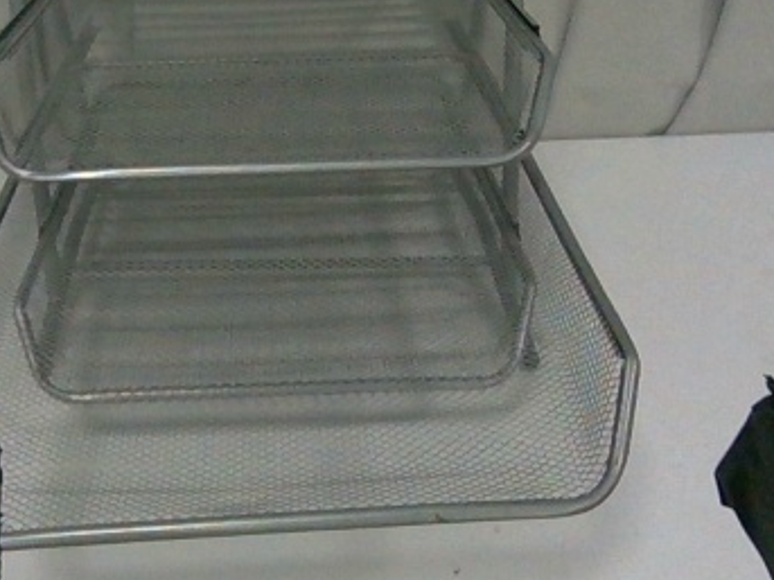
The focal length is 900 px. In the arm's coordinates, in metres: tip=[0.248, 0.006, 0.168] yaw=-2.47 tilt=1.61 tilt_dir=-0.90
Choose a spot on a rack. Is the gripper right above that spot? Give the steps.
Rack: at (262, 170)
Spot straight below the gripper: below the picture
Error right in the picture ≈ -0.010 m
Error up in the picture ≈ 0.283 m
Picture right, in the arm's axes = (cos(yaw), sin(yaw)) = (cos(-2.47), sin(-2.47)) = (-0.783, -0.622)
Picture up, in the arm's axes = (-sin(yaw), cos(yaw)) = (0.622, -0.783)
Move = error right × picture right + error up × picture up = -0.010 × (-0.783, -0.622) + 0.283 × (0.622, -0.783) = (0.184, -0.215) m
New position = tip + move = (0.248, 0.006) + (0.184, -0.215) = (0.432, -0.209) m
Length of the move = √(0.184² + (-0.215)²) = 0.283 m
Lined up (within 0.02 m)? 0.283 ≥ 0.02, so no
